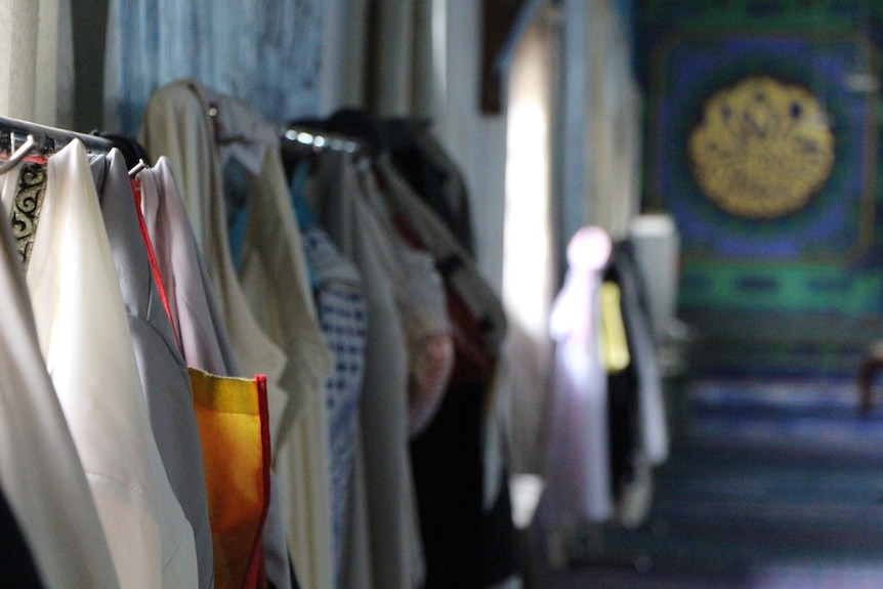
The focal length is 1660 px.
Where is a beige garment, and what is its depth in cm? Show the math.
Position in the image: (208, 222)
Edge pixels: (165, 87), (276, 434)
Apparent size = √((276 − 165)² + (434 − 87)²) = 364 px
Actual size ≈ 63.5 cm
Depth = focal length × actual size ÷ apparent size = 1660 × 63.5 ÷ 364 = 289.6 cm
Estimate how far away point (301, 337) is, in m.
3.005
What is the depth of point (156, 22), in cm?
313.8
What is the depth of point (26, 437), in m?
2.286
